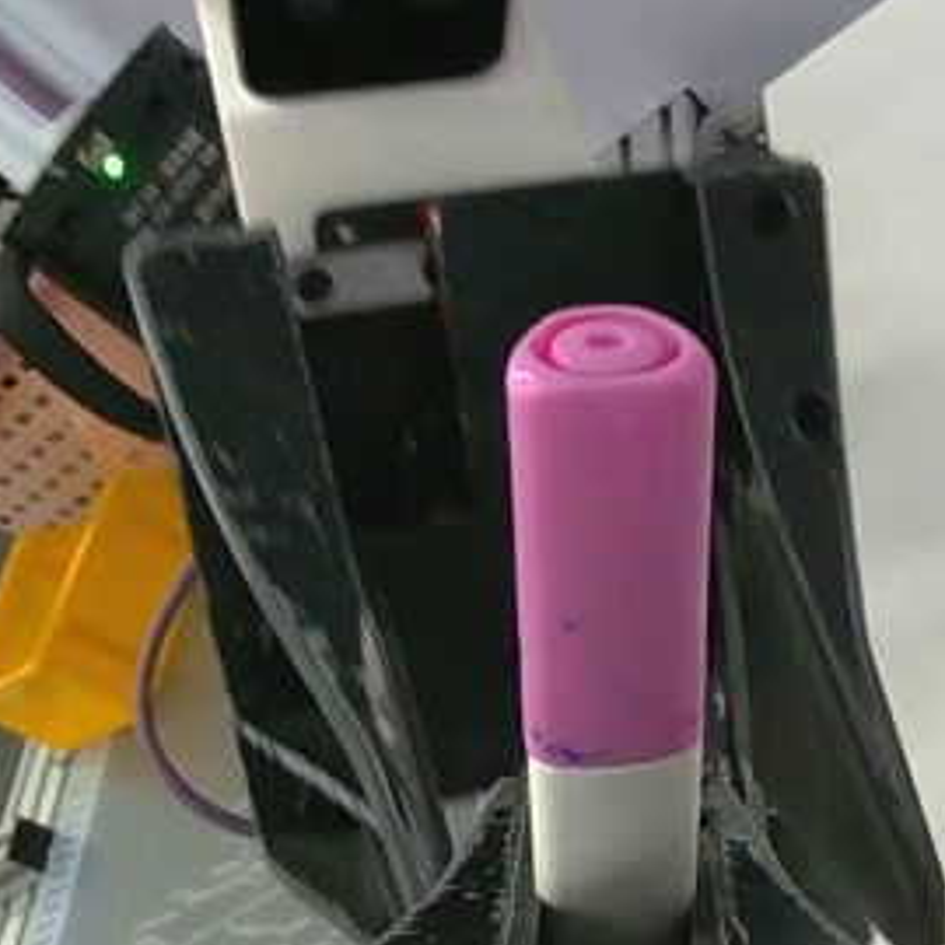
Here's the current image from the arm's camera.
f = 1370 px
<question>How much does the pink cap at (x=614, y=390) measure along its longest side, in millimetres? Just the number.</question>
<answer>32</answer>
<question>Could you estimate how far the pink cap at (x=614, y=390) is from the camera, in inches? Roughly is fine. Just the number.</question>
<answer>3</answer>
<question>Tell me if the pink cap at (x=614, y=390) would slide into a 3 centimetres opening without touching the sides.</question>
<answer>yes</answer>
